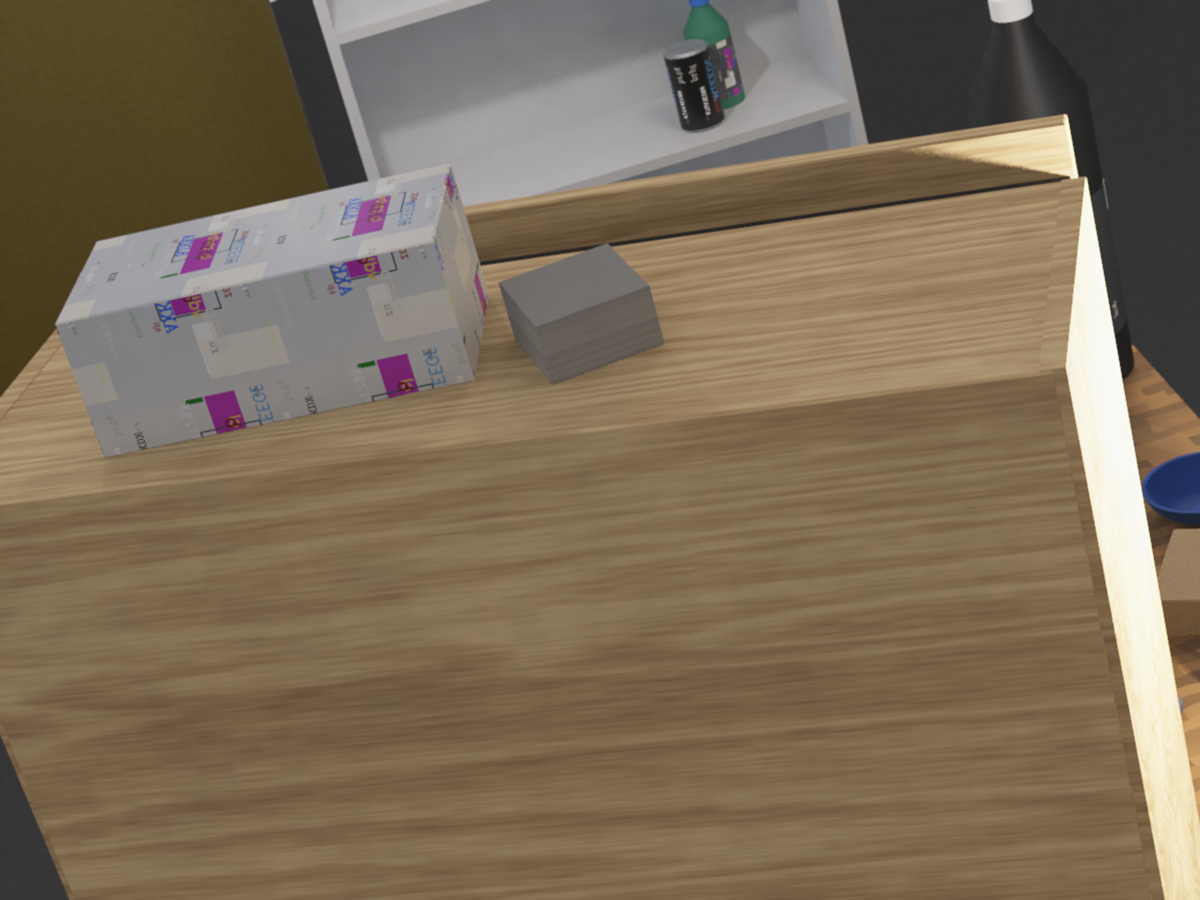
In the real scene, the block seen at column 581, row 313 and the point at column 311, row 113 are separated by 438.9cm, point to point.
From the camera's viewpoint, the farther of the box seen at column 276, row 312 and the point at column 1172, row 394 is the point at column 1172, row 394.
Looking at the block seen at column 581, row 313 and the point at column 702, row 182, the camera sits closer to the block seen at column 581, row 313.
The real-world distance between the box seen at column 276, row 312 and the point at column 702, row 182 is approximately 27.7cm.
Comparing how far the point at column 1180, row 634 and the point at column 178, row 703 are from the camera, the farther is the point at column 1180, row 634.
